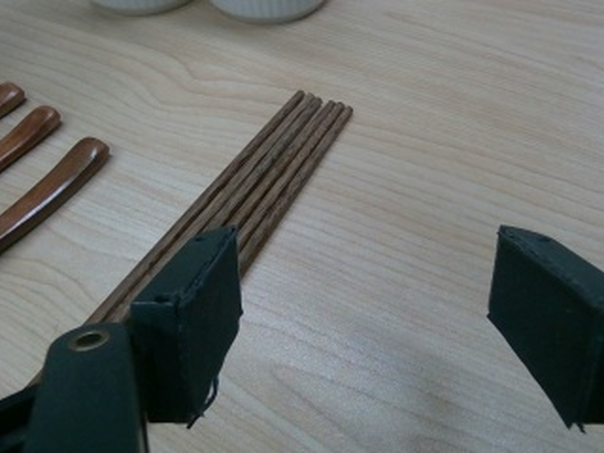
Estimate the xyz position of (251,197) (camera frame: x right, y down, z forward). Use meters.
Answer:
(-0.021, -0.012, 0.177)

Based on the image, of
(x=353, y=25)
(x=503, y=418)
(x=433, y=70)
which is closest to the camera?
(x=503, y=418)

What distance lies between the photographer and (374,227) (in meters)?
0.168

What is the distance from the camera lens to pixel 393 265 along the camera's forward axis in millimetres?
157

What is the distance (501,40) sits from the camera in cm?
23.4

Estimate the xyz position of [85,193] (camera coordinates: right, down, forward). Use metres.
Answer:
(-0.096, -0.015, 0.190)

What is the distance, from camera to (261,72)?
23.1 centimetres

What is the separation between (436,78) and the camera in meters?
0.218

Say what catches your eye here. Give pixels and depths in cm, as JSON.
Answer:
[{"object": "chopsticks", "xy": [255, 201], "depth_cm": 17.5}]

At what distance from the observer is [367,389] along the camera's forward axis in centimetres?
13.2

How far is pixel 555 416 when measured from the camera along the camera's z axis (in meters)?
0.123

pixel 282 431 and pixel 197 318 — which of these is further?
pixel 282 431

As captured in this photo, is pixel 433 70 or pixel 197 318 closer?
pixel 197 318

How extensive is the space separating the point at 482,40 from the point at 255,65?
13.5cm

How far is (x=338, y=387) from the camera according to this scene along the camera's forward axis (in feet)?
0.438

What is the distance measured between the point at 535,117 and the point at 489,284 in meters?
0.100

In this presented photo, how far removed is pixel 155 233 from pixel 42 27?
0.637 feet

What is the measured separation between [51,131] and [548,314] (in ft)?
0.761
